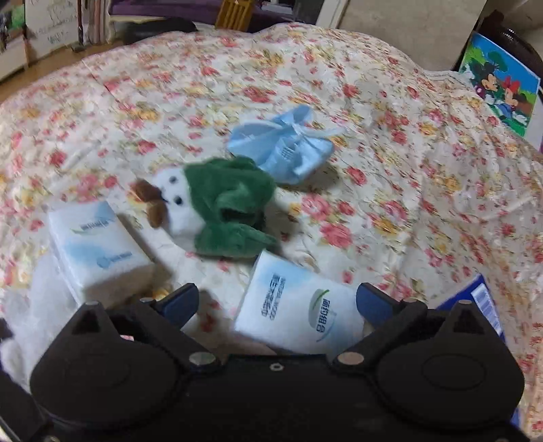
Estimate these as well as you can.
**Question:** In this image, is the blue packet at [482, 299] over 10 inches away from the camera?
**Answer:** No

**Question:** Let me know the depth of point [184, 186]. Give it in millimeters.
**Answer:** About 136 millimeters

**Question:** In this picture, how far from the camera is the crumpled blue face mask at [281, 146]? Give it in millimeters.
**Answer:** About 189 millimeters

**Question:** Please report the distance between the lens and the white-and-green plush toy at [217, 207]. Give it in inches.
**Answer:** About 5.5 inches

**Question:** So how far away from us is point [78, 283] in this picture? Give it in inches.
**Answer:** About 3.9 inches

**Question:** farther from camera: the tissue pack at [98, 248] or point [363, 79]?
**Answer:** Point [363, 79]

